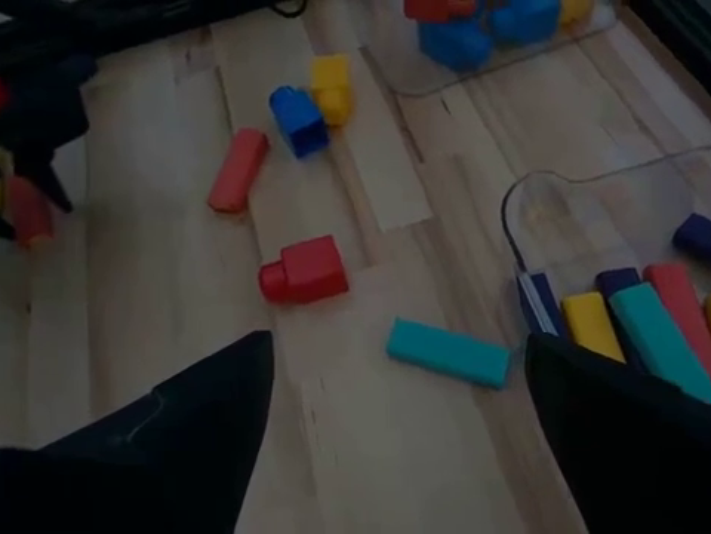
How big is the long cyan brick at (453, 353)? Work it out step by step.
Actual size ≈ 7.6 cm
Opposite edges: (390, 334), (508, 371)
Apparent size = √((508 - 390)² + (371 - 334)²) = 124 px
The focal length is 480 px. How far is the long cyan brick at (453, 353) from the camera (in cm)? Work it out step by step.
Distance = focal length · actual size / apparent size = 480 · 7.6 / 124 = 29.4 cm
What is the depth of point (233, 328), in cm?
34.5
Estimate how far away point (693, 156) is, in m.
0.366
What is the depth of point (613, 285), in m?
0.304
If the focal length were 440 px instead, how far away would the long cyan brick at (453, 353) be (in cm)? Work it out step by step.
Distance = focal length · actual size / apparent size = 440 · 7.6 / 124 = 27.0 cm
